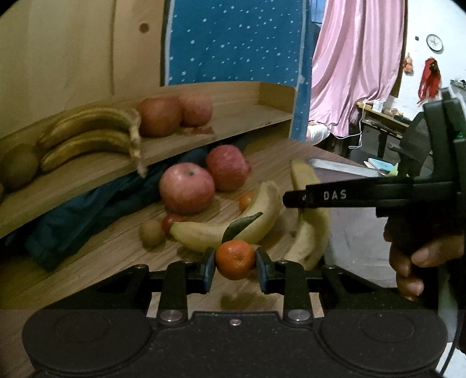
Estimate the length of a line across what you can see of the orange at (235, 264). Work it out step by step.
Real size ≈ 2.6 cm
Edge pixels: (234, 239), (236, 280)
Size in the image = √((236 - 234)² + (280 - 239)²) = 41 px
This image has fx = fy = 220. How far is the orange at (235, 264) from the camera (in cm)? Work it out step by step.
Depth = focal length · real size / size in the image = 220 · 2.6 / 41 = 14.0 cm
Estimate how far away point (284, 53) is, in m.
0.49
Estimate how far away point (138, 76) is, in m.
0.28
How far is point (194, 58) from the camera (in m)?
0.35
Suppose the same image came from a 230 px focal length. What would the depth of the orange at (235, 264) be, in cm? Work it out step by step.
Depth = focal length · real size / size in the image = 230 · 2.6 / 41 = 14.6 cm
